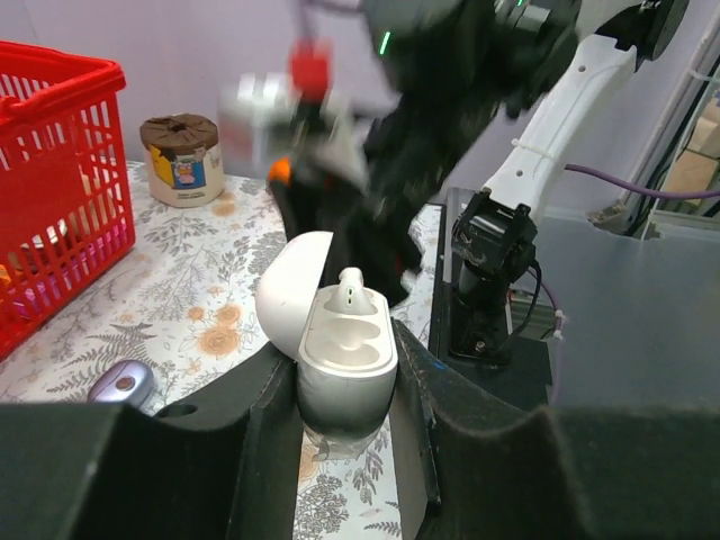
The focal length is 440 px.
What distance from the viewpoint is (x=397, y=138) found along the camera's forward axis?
264mm

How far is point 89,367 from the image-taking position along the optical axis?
464mm

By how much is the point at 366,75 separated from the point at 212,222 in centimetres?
33.2

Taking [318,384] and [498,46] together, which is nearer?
[318,384]

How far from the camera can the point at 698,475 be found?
0.102ft

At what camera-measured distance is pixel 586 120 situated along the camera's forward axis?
43.1 centimetres

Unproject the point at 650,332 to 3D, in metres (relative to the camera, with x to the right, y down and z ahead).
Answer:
(0.377, 0.073, 0.549)

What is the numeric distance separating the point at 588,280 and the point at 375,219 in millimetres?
508

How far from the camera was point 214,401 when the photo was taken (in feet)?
0.257

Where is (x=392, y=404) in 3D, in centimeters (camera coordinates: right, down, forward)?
(1.0, 3.3, 11.1)

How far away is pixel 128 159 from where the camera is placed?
86.8 centimetres

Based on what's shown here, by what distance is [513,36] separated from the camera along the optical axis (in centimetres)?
26.7

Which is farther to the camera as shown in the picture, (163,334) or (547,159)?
(163,334)

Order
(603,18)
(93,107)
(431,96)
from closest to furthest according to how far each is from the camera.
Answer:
(431,96) < (603,18) < (93,107)

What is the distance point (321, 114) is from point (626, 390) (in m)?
0.466

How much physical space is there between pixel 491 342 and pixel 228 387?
1.530ft

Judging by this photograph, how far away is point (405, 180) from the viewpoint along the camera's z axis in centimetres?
26.1
